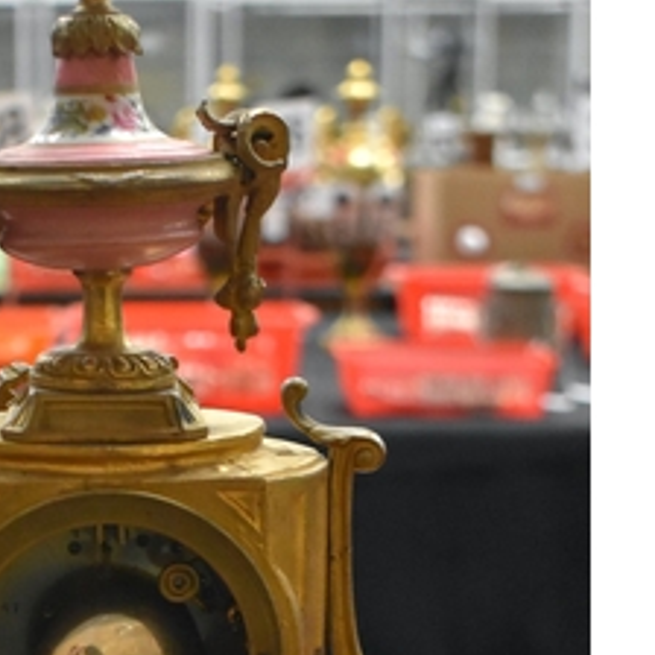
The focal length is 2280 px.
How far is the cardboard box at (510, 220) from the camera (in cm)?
410.2
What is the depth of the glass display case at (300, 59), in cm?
530.9
